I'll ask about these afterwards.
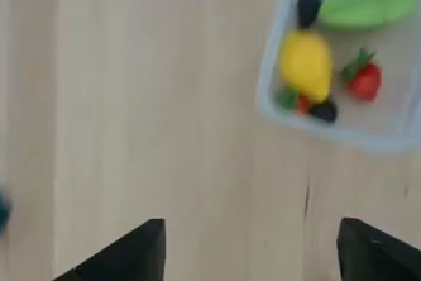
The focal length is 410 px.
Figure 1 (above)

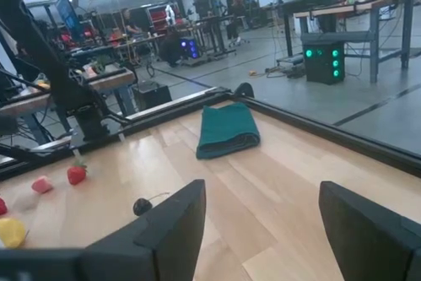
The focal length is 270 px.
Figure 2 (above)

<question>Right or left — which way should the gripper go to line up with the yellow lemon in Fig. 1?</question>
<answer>Right</answer>
